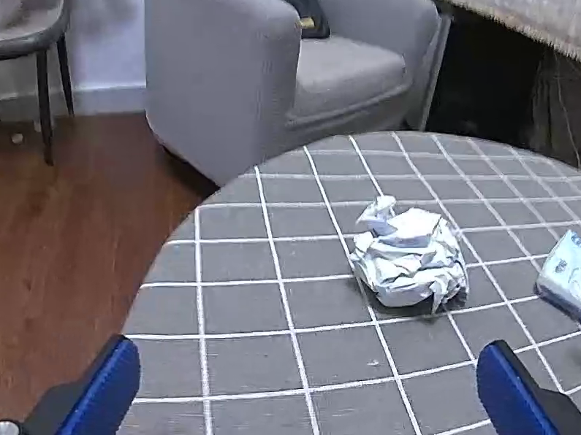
> Would the white wrapper at (408,256) go between two walls 30 mm apart? (Y/N)
N.
